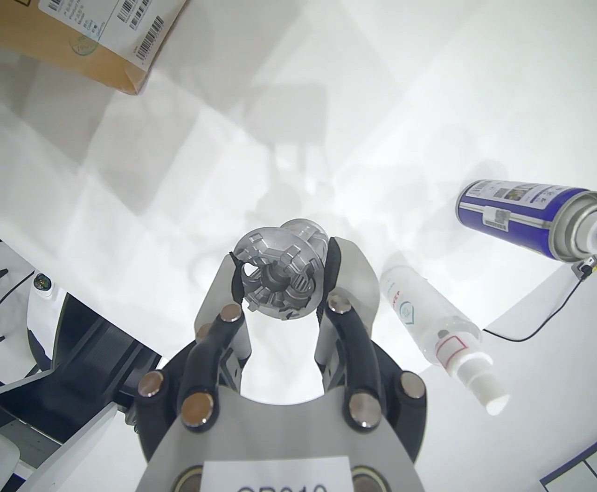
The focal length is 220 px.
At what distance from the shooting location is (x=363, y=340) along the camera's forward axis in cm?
7.2

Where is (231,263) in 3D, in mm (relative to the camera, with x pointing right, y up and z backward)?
(-30, -10, -111)

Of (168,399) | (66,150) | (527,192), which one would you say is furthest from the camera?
(66,150)

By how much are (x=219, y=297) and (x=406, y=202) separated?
0.585 ft

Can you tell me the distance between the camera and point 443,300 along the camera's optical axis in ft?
0.52

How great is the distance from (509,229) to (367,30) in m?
0.18

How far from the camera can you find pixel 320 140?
7.37 inches

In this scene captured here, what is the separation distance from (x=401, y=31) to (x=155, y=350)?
40.7cm

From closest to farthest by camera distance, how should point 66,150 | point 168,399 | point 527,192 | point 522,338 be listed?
point 168,399, point 527,192, point 66,150, point 522,338

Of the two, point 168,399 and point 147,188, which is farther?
point 147,188

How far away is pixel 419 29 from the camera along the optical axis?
154mm

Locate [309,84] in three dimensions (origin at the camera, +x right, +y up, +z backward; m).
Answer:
(0.014, 0.127, -0.174)

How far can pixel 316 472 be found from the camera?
45 mm

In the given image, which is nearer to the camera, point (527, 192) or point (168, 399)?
point (168, 399)

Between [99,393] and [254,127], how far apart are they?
2.464 feet

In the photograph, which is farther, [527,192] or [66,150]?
[66,150]

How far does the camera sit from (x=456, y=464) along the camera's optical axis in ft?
3.94

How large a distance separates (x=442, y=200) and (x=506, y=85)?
104 millimetres

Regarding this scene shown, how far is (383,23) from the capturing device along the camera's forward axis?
0.15 m

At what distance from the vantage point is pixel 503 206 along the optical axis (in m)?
0.15

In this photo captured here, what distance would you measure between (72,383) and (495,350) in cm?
152.3

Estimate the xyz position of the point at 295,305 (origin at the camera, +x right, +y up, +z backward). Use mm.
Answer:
(1, -31, -110)

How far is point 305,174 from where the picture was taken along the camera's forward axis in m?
0.20
